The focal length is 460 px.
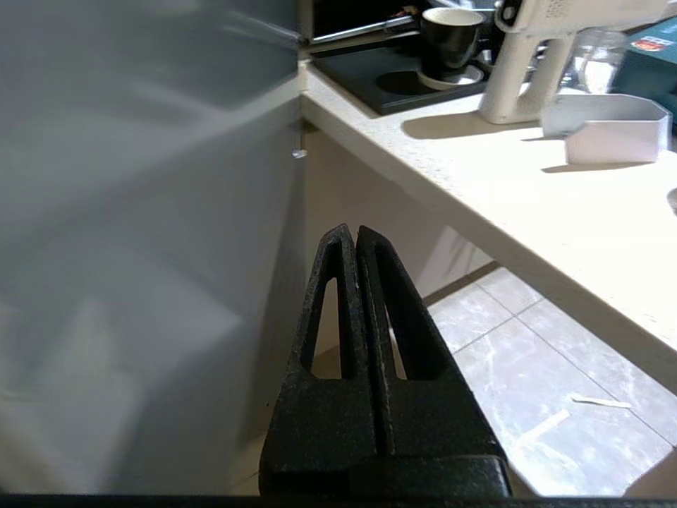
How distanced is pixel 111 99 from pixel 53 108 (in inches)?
2.33

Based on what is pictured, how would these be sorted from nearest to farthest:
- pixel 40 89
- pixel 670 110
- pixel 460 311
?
pixel 40 89 < pixel 670 110 < pixel 460 311

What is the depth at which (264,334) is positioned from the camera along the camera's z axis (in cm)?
94.3

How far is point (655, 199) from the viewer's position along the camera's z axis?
1.811 ft

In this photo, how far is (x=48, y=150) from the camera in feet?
1.60

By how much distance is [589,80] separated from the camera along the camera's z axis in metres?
0.66

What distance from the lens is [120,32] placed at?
0.47 meters

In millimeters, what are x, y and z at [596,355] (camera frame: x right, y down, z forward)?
(805, 316, 1450)

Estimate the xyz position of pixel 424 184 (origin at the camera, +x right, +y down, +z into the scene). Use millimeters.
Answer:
(107, -87, 576)

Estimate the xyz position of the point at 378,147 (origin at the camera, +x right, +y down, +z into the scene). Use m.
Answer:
(0.054, -0.147, 0.633)

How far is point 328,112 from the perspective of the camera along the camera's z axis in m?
0.70

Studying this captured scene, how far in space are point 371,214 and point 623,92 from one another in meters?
0.51

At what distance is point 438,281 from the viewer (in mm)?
1451

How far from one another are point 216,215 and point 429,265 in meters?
0.80

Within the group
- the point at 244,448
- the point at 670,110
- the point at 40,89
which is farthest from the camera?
the point at 244,448

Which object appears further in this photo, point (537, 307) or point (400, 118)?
point (537, 307)

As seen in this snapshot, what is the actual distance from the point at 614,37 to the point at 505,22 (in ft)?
0.54

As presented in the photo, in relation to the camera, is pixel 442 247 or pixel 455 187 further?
pixel 442 247

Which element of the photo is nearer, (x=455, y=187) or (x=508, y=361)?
(x=455, y=187)

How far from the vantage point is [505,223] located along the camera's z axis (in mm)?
506

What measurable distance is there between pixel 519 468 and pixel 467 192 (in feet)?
3.04

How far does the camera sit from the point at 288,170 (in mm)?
727

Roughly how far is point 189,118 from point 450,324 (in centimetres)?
116.6
